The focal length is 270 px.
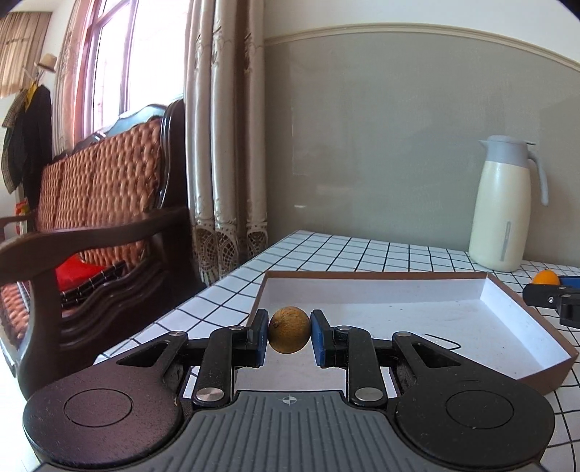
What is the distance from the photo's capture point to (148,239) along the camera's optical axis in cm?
70.6

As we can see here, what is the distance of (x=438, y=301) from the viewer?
0.350 metres

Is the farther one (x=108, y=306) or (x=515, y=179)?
(x=108, y=306)

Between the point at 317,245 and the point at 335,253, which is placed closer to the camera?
the point at 335,253

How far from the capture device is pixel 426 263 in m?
0.499

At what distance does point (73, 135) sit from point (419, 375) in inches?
79.86

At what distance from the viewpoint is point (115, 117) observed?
1.119m

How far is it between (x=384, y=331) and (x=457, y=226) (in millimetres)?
434

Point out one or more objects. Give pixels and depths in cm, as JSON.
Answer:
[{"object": "brown fruit", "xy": [289, 329], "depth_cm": 12.8}]

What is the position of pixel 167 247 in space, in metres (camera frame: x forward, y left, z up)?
(0.707, 0.343, 0.010)

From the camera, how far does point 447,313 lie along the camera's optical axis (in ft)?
1.052

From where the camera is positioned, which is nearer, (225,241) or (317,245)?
(317,245)

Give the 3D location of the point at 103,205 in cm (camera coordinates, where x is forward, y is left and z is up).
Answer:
(82.5, 69.4, 16.9)

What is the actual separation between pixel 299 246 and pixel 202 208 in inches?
10.60

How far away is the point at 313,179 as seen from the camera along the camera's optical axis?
696mm

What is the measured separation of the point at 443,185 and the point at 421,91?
0.785 feet

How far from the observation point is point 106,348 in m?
0.513

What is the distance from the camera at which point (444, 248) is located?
599mm
